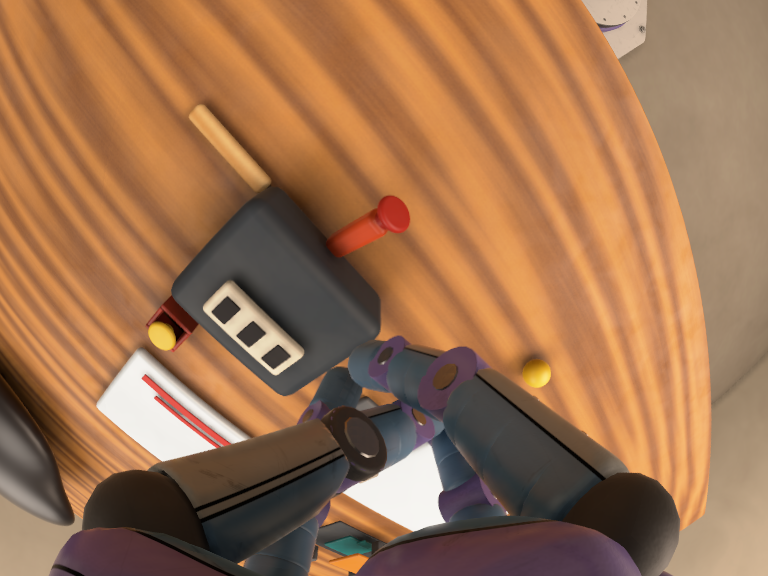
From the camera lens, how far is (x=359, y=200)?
247 millimetres

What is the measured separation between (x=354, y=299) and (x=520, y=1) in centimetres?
23.5

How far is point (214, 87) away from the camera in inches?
8.18

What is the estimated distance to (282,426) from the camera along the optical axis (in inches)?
13.53

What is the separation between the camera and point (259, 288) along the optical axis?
0.215 metres

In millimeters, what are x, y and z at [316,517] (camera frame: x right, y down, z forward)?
(-27, 91, 124)

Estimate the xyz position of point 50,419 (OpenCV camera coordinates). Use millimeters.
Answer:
(-509, 201, 366)

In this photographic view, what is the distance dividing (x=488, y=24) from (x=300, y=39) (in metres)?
0.125

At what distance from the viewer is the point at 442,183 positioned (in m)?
0.243

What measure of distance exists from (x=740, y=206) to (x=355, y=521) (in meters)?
1.736

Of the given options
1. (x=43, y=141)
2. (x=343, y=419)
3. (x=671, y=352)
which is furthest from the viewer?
(x=671, y=352)

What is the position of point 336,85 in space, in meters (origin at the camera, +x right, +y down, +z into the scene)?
(-0.031, -0.132, 0.212)

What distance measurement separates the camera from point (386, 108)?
0.220 meters

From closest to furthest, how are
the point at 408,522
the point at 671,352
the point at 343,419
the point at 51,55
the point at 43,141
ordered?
1. the point at 343,419
2. the point at 51,55
3. the point at 43,141
4. the point at 671,352
5. the point at 408,522

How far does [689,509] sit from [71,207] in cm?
123.7

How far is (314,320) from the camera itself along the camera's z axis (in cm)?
22.5

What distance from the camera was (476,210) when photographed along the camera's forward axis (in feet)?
0.824

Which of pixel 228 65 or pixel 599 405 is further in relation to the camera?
pixel 599 405

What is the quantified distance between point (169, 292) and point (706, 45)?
1631 mm

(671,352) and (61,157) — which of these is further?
(671,352)

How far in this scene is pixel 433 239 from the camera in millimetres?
260

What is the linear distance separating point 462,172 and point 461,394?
0.189m

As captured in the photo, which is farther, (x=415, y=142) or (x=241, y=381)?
(x=241, y=381)
